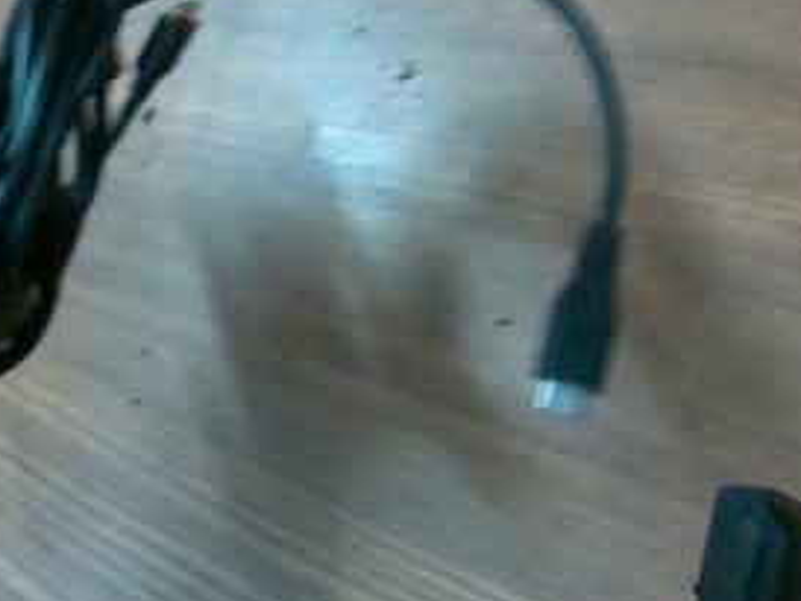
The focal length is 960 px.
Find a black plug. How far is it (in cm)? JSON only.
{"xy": [570, 370], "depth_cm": 30.7}
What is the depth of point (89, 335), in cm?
44.4
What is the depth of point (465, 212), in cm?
34.6
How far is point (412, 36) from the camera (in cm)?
37.9
